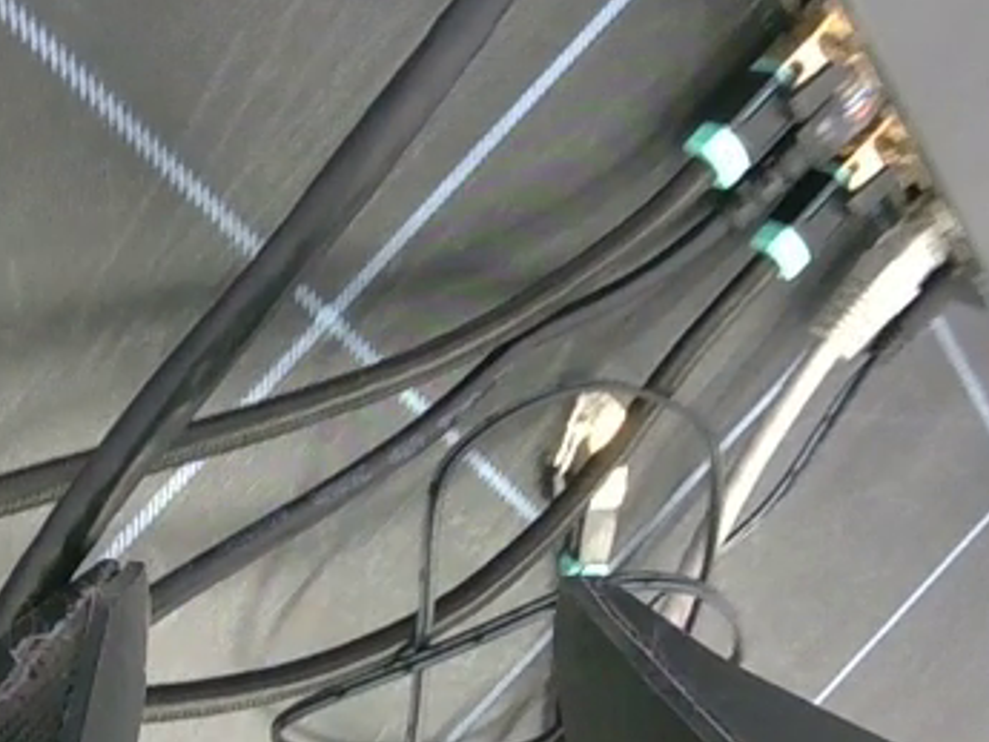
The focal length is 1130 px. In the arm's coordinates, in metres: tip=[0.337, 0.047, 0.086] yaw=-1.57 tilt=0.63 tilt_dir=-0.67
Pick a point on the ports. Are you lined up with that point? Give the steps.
Ports: at (821, 47)
Where the gripper would land, going straight down: (188, 419)
Gap right in the picture: about 0.123 m
Gap up in the picture: about 0.066 m
Picture right, in the arm's axes = (cos(yaw), sin(yaw)) = (cos(-1.57), sin(-1.57)) = (0.001, -1.000)
Picture up, in the arm's axes = (-sin(yaw), cos(yaw)) = (1.000, 0.001)
Move = gap right * picture right + gap up * picture up = 0.123 * (0.001, -1.000) + 0.066 * (1.000, 0.001) = (0.066, -0.123) m
Goal = tip + move = (0.337, 0.047) + (0.066, -0.123) = (0.403, -0.076) m
Length of the move = sqrt(0.066^2 + (-0.123)^2) = 0.140 m
Lined up (within 0.02 m)? 0.140 >= 0.02, so no
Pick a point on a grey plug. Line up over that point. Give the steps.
Grey plug: at (881, 296)
Where the gripper would land, going straight down: (188, 419)
Gap right in the picture: about 0.155 m
Gap up in the picture: about 0.013 m
Picture right, in the arm's axes = (cos(yaw), sin(yaw)) = (cos(-1.57), sin(-1.57)) = (0.001, -1.000)
Picture up, in the arm's axes = (-sin(yaw), cos(yaw)) = (1.000, 0.001)
Move = gap right * picture right + gap up * picture up = 0.155 * (0.001, -1.000) + 0.013 * (1.000, 0.001) = (0.013, -0.155) m
Goal = tip + move = (0.337, 0.047) + (0.013, -0.155) = (0.350, -0.108) m
Length of the move = sqrt(0.013^2 + (-0.155)^2) = 0.156 m
Lined up already (within 0.02 m)? 0.156 >= 0.02, so no
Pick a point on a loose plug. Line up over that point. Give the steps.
Loose plug: at (589, 448)
Where the gripper would land, going straight down: (188, 419)
Gap right in the picture: about 0.088 m
Gap up in the picture: about -0.018 m
Picture right, in the arm's axes = (cos(yaw), sin(yaw)) = (cos(-1.57), sin(-1.57)) = (0.001, -1.000)
Picture up, in the arm's axes = (-sin(yaw), cos(yaw)) = (1.000, 0.001)
Move = gap right * picture right + gap up * picture up = 0.088 * (0.001, -1.000) + (-0.018) * (1.000, 0.001) = (-0.018, -0.088) m
Goal = tip + move = (0.337, 0.047) + (-0.018, -0.088) = (0.319, -0.041) m
Length of the move = sqrt((-0.018)^2 + (-0.088)^2) = 0.090 m
Lined up already (within 0.02 m)? 0.090 >= 0.02, so no
